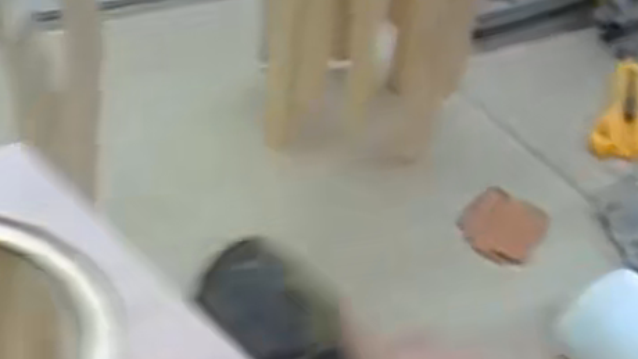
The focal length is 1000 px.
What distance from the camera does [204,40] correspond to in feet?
2.62

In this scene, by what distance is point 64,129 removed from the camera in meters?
0.53

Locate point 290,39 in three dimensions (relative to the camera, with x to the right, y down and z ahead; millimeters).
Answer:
(-20, -96, 687)

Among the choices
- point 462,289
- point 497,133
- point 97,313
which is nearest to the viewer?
point 97,313

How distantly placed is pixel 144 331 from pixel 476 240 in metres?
0.46

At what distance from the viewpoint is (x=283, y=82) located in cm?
71.4

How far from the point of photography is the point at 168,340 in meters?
0.27

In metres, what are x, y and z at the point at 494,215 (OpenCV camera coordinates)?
(0.122, 0.024, 0.726)

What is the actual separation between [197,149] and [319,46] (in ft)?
0.41

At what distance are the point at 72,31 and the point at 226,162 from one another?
0.733ft

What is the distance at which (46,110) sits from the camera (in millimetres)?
427

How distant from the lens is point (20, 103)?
16.55 inches

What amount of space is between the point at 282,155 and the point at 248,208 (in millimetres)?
60

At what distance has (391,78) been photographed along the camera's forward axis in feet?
2.26

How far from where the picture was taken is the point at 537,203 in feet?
2.43

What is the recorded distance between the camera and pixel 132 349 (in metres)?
0.27

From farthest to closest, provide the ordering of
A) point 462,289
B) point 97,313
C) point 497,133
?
point 497,133 > point 462,289 > point 97,313

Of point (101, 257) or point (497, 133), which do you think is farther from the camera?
point (497, 133)

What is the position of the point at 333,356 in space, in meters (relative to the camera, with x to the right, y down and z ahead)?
(0.005, 0.071, 0.414)

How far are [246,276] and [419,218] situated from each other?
302 millimetres

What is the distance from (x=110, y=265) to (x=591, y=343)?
38.7 centimetres

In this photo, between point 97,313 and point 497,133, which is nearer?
point 97,313
